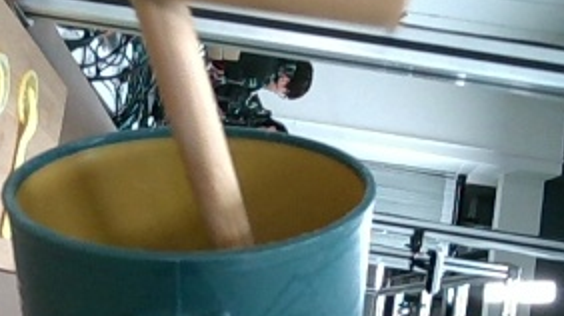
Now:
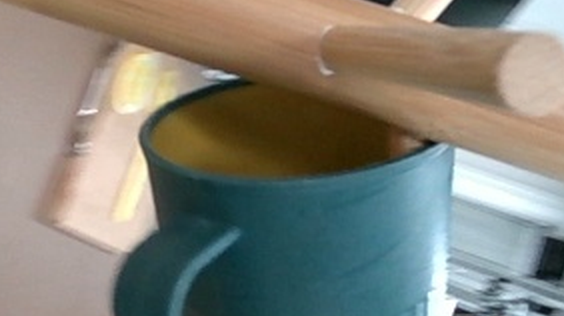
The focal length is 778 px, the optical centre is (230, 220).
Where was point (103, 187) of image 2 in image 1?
out of view
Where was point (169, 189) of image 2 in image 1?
moved
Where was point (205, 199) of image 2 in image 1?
moved
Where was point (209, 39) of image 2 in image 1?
out of view
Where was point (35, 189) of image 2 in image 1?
out of view
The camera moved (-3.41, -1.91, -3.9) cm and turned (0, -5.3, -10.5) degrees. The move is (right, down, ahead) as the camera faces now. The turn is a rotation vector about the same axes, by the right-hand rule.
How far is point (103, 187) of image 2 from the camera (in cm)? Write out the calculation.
Same point in image 1: out of view, so can't triangulate
Depth by eye ~ 77.4 cm
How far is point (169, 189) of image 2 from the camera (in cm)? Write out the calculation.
Same point in image 1: it moved, so can't triangulate
Depth by eye ~ 17.4 cm
